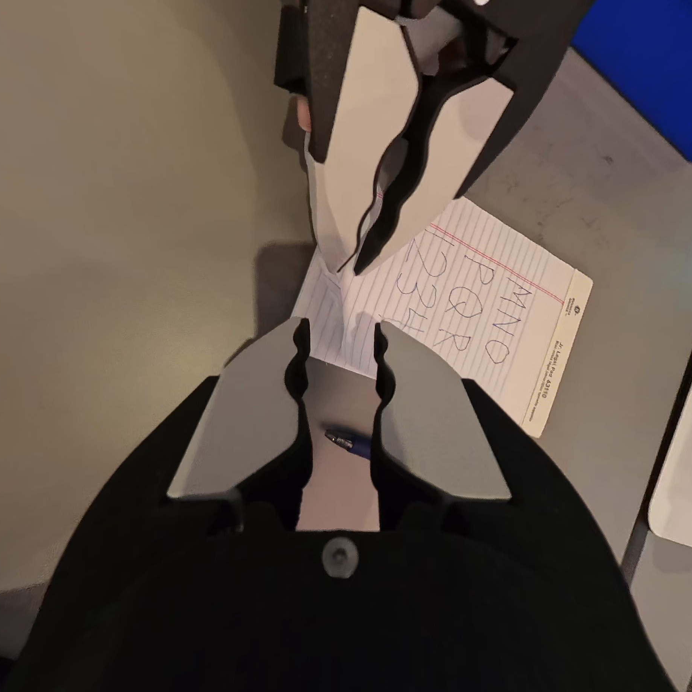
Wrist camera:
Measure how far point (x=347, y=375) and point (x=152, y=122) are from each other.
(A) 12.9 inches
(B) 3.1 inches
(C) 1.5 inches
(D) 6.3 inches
(D) 6.3 inches

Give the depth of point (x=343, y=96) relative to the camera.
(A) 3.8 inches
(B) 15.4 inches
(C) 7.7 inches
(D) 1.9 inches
(A) 3.8 inches

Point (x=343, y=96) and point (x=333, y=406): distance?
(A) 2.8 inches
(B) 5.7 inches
(B) 5.7 inches

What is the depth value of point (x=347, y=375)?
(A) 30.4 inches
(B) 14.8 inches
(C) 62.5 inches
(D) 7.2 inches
(D) 7.2 inches

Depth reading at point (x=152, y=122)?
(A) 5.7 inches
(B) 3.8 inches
(A) 5.7 inches

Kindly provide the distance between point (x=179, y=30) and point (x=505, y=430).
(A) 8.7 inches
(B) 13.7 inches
(A) 8.7 inches

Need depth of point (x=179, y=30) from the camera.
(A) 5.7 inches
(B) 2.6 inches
(A) 5.7 inches

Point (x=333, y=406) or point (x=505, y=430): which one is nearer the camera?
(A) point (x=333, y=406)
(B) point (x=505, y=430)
(B) point (x=505, y=430)

